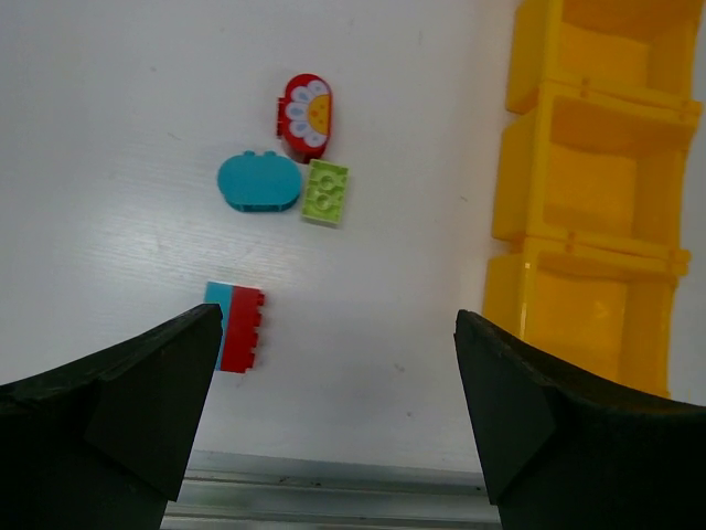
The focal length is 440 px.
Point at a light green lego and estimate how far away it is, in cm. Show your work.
Position in the image: (327, 191)
Endpoints: (320, 222), (330, 162)
Apparent span = √((330 - 320)² + (222 - 162)²) = 61 px
True span ≈ 5.0 cm
Depth = focal length × true span / apparent span = 440 × 5.0 / 61 = 36.1 cm
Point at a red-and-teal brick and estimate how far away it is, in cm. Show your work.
Position in the image: (235, 326)
Endpoints: (223, 370), (237, 285)
Apparent span = √((237 - 223)² + (370 - 285)²) = 86 px
True span ≈ 6.3 cm
Depth = focal length × true span / apparent span = 440 × 6.3 / 86 = 32.2 cm
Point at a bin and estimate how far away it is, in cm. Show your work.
Position in the image: (585, 199)
Endpoints: (501, 158), (681, 180)
Apparent span = √((681 - 501)² + (180 - 158)²) = 181 px
True span ≈ 16.4 cm
Depth = focal length × true span / apparent span = 440 × 16.4 / 181 = 39.9 cm
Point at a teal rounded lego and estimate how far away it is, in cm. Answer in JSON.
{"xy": [258, 182], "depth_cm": 32.7}
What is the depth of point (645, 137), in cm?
37.0
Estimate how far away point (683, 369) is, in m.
0.420
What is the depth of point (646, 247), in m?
0.330
